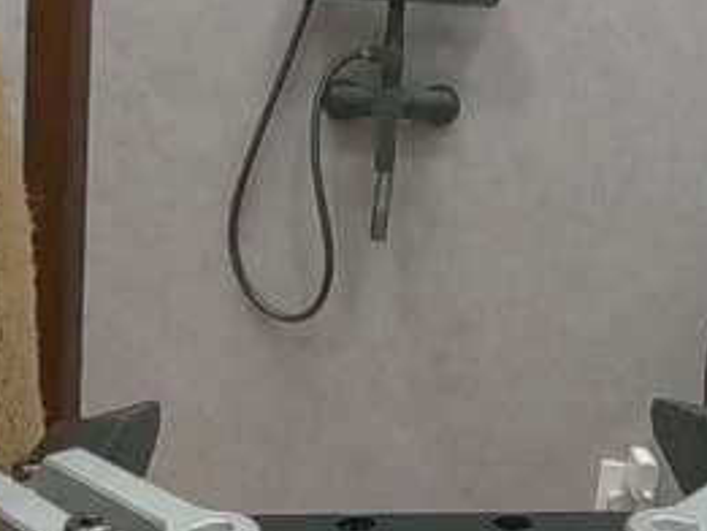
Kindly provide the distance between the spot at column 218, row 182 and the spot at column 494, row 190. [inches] 15.8 inches.
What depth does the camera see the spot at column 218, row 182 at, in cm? 156.0 centimeters.
